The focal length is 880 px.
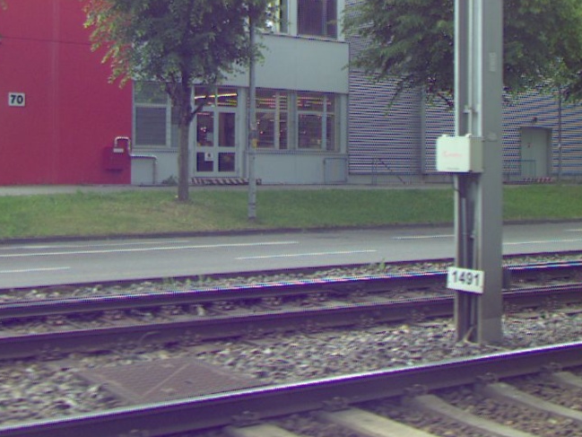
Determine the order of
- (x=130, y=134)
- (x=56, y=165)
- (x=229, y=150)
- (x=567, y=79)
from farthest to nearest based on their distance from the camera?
(x=567, y=79), (x=229, y=150), (x=130, y=134), (x=56, y=165)

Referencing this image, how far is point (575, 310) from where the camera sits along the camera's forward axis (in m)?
8.82

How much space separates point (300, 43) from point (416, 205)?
10529 mm

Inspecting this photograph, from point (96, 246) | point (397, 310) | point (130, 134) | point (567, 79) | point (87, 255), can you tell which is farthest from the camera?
point (567, 79)

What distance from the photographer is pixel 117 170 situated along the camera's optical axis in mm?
30274

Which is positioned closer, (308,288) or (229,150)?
(308,288)

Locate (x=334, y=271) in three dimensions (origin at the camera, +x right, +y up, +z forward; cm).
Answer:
(45, -56, 1017)

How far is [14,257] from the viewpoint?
13118 mm

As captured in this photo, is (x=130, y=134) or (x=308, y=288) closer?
(x=308, y=288)

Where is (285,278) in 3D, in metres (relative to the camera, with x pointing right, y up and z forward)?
(-0.08, -0.61, 9.56)

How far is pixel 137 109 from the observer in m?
30.9

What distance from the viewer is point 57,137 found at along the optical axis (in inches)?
1132

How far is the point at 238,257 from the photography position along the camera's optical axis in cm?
1280

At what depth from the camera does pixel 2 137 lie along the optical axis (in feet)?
90.1

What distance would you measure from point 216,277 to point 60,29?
69.8 ft

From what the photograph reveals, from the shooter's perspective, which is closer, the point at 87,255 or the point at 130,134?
the point at 87,255

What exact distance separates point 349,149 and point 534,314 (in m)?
29.1

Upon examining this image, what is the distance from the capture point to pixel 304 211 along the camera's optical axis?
24.7 meters

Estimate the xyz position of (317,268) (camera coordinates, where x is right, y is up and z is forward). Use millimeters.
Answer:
(282, -574, 10983)

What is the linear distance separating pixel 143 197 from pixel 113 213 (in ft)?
6.27

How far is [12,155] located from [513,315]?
2239 cm

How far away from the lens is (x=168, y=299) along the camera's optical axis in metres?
8.65

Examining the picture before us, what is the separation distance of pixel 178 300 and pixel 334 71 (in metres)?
28.7
